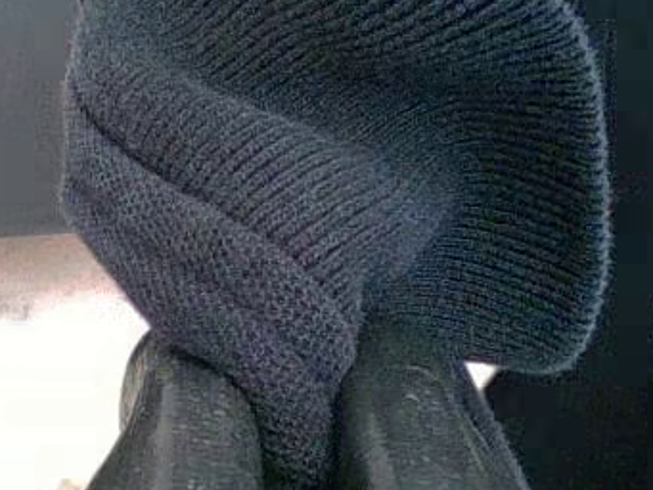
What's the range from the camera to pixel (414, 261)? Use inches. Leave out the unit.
3.6
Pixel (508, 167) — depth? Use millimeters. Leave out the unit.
90
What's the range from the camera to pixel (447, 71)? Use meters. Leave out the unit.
0.083
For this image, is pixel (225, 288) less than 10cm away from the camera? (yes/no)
Yes.
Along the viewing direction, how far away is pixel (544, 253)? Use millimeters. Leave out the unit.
93
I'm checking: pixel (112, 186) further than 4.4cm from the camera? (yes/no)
Yes.
